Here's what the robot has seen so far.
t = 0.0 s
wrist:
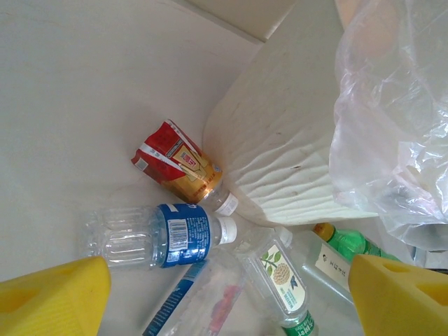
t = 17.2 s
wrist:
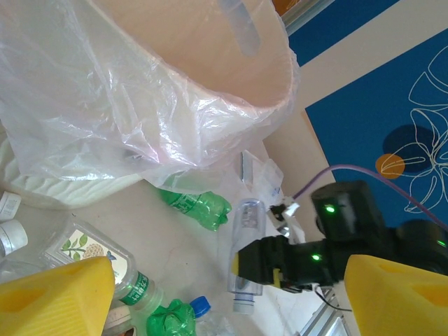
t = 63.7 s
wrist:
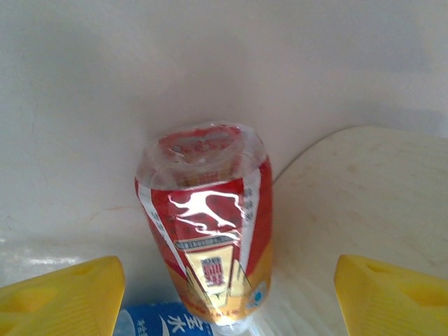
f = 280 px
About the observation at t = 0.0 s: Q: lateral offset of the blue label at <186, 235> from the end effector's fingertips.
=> 4.0 centimeters to the left
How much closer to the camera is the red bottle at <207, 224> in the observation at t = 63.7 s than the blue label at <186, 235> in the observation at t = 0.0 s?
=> 15.7 centimeters
